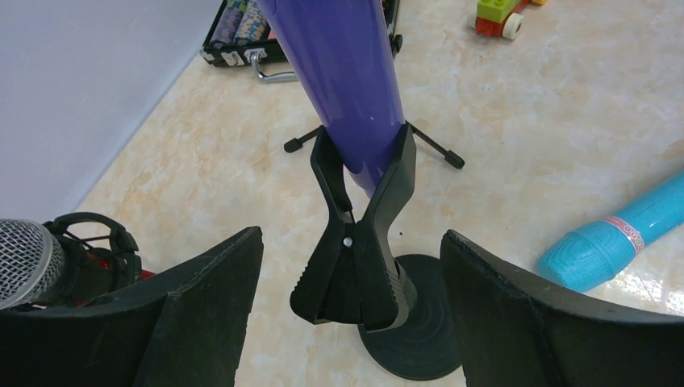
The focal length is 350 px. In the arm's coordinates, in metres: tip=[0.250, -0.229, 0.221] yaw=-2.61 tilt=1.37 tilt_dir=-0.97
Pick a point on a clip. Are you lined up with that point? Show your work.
Clip: pixel (355, 266)
Going straight down, the gripper lands at: (347, 238)
Error right in the image: about 0.009 m
Error up in the image: about -0.017 m
Image right, in the arm's axes = (cos(yaw), sin(yaw)) = (cos(-2.61), sin(-2.61)) = (-0.862, -0.507)
Image up, in the arm's axes = (-sin(yaw), cos(yaw)) = (0.507, -0.862)
Move = error right * image right + error up * image up = 0.009 * (-0.862, -0.507) + (-0.017) * (0.507, -0.862) = (-0.016, 0.010) m
New position = tip + move = (0.250, -0.229) + (-0.016, 0.010) = (0.234, -0.219) m
Length of the move = sqrt((-0.016)^2 + 0.010^2) = 0.019 m
Lined up (within 0.02 m)? 0.019 < 0.02, so yes
